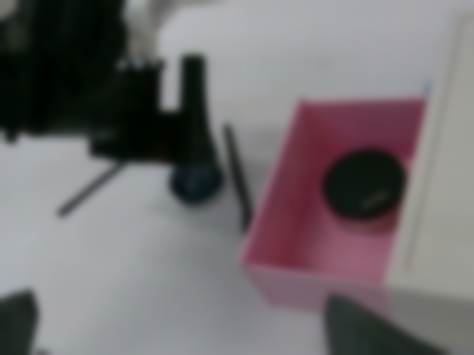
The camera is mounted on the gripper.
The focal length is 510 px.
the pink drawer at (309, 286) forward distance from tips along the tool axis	11 centimetres
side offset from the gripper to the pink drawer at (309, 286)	8 centimetres right
